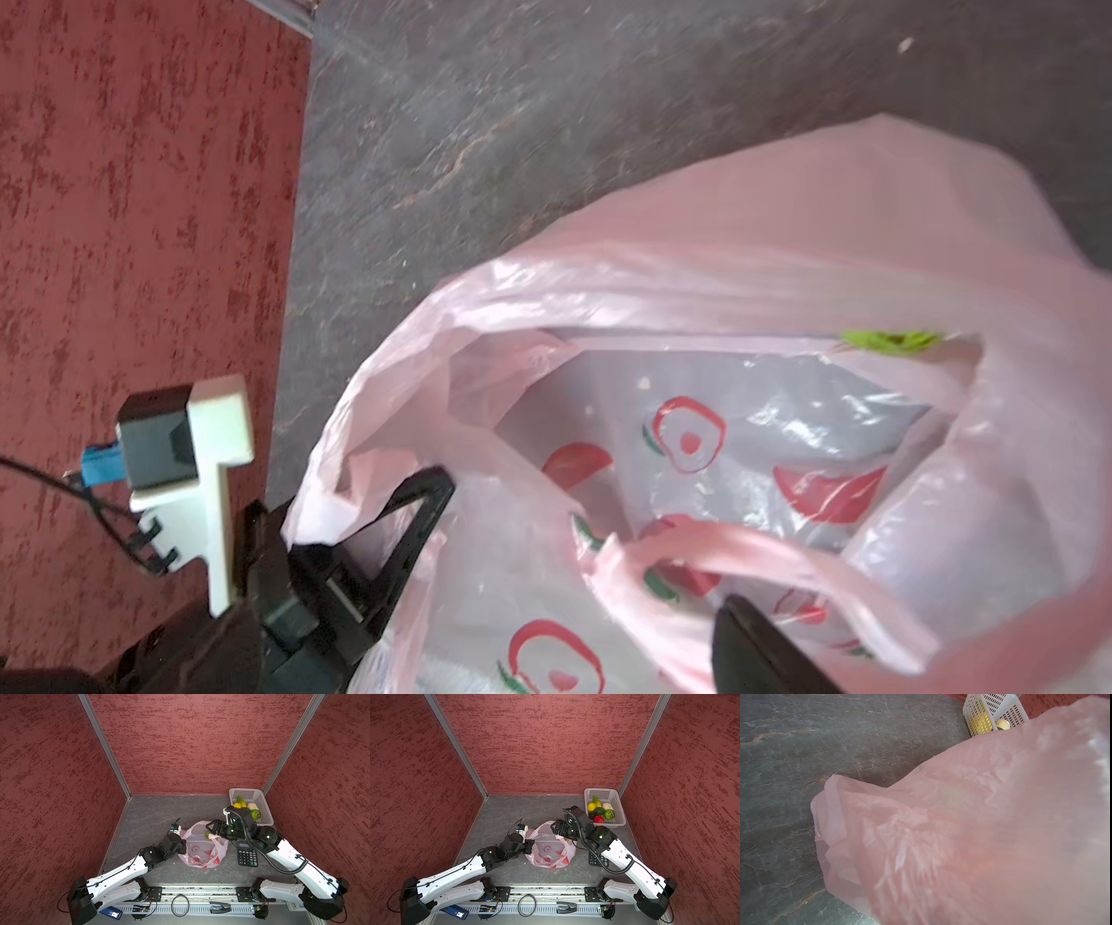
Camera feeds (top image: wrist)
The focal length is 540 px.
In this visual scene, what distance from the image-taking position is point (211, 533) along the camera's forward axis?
0.20 m

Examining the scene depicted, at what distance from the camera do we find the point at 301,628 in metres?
0.20

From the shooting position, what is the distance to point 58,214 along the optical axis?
509 mm

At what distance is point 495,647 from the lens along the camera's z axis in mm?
286

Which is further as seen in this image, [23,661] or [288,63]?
[288,63]

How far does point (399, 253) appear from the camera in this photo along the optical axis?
559mm

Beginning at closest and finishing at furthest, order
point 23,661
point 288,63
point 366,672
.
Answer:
point 366,672 < point 23,661 < point 288,63

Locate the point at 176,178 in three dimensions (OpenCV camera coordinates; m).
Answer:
(-0.483, -0.202, 0.610)

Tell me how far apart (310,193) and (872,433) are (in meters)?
0.65

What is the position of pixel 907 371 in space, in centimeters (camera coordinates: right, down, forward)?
(18.0, 1.1, 30.9)

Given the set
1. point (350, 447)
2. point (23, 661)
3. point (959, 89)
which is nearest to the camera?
point (350, 447)

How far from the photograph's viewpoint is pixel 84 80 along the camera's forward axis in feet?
1.72

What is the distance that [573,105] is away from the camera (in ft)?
1.49

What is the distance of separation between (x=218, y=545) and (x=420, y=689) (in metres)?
0.12

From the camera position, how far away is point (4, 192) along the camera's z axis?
0.47m

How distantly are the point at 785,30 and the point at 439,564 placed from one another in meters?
0.38

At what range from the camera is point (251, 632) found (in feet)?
0.29

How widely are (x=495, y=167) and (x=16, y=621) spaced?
664 millimetres

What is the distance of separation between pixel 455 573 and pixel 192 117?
664 millimetres

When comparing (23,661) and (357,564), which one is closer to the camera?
(357,564)

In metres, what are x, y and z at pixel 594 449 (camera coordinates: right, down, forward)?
(0.026, 0.071, 0.415)

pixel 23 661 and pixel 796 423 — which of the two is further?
pixel 23 661

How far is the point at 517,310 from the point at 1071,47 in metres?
0.32
